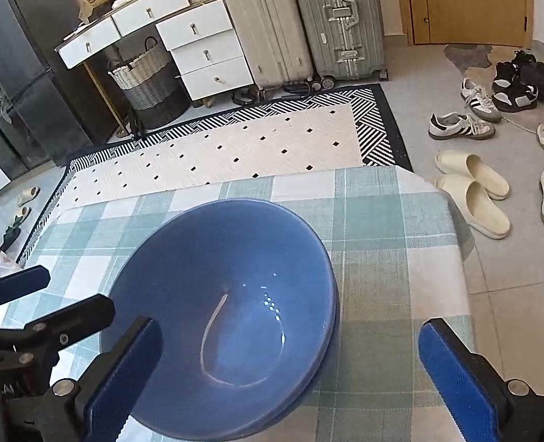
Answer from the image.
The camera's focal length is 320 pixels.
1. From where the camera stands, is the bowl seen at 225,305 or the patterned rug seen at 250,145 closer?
The bowl is nearer.
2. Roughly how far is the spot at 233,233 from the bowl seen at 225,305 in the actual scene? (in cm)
Straight line: 6.4cm.
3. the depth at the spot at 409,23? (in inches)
The depth is 68.3in.
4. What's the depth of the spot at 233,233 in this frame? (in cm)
Roughly 25.3cm from the viewpoint.
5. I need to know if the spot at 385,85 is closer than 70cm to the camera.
no
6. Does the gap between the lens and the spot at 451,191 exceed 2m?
no
